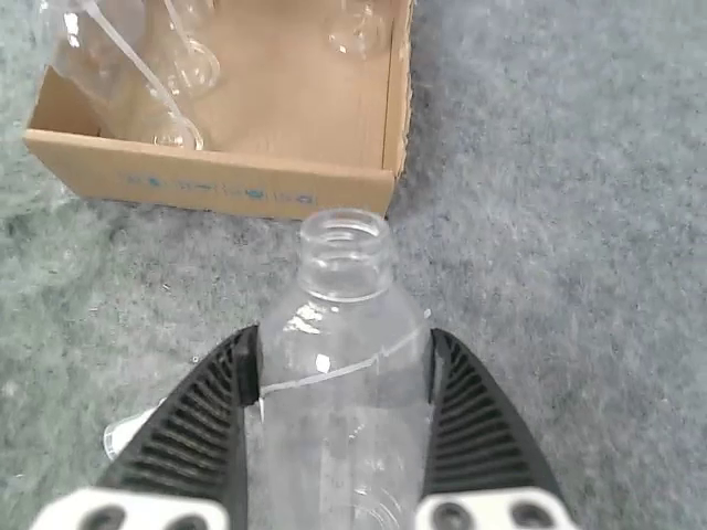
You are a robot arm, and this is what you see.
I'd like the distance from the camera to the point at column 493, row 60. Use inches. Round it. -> approx. 12 inches
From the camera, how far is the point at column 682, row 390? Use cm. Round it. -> approx. 25 centimetres
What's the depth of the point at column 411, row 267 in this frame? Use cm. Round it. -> approx. 26 centimetres
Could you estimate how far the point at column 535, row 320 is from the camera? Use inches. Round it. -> approx. 10 inches
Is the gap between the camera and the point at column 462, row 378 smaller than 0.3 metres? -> yep
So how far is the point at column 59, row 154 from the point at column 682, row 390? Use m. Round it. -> approx. 0.31 metres
